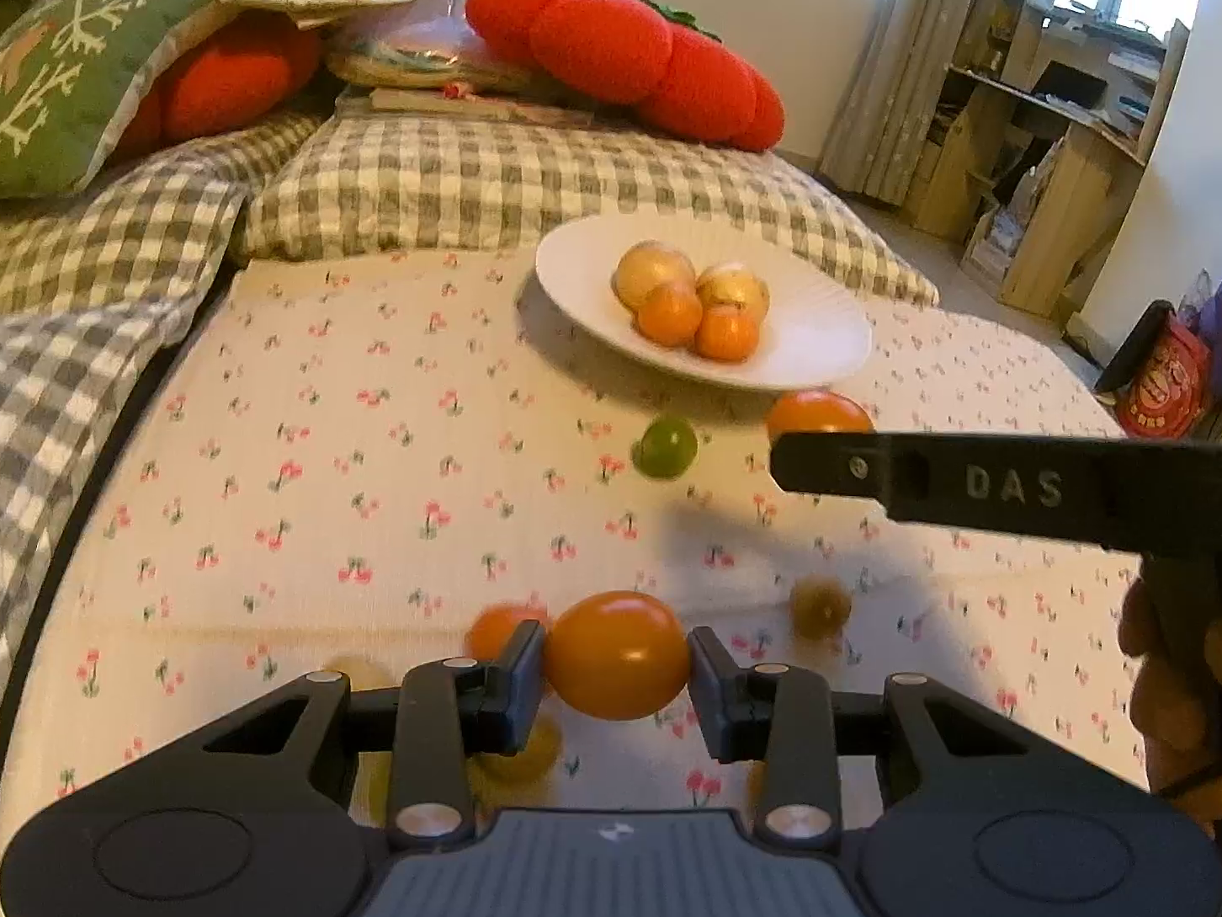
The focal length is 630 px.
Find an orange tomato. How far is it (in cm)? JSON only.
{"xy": [617, 656], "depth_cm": 13.0}
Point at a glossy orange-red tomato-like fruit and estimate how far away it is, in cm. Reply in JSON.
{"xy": [491, 622], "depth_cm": 20.4}
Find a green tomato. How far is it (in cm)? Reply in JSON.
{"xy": [668, 447], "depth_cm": 29.2}
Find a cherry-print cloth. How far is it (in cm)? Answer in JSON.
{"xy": [383, 447], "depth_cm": 28.5}
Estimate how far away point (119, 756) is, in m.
0.155
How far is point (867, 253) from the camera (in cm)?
51.2
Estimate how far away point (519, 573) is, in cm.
24.8
